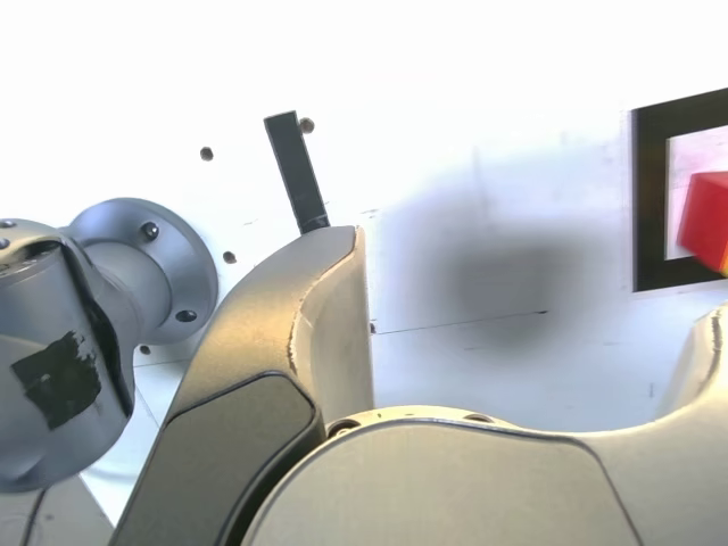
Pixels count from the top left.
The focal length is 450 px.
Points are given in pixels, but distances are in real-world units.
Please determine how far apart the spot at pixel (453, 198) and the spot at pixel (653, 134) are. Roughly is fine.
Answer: The 3D distance between the spot at pixel (453, 198) and the spot at pixel (653, 134) comes to 11 centimetres.
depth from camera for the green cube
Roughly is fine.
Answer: No green cube in view, so I can't say.
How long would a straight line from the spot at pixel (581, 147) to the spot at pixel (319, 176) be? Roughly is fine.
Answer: The Euclidean distance from the spot at pixel (581, 147) to the spot at pixel (319, 176) measures 15 centimetres.
